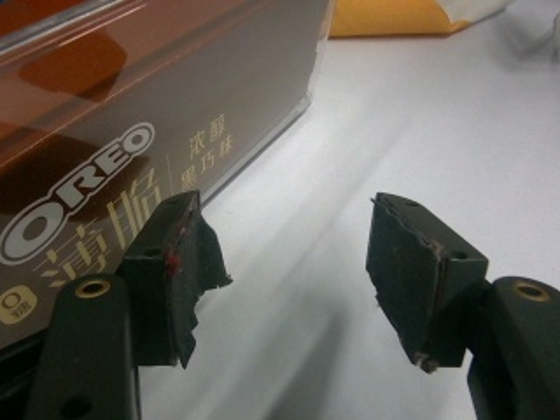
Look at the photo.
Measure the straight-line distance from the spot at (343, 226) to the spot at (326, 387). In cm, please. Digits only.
5.5
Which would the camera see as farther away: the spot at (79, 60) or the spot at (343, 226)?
spot at (343, 226)
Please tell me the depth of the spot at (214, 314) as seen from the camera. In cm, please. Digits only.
11.3
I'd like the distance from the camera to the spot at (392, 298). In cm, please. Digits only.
8.2
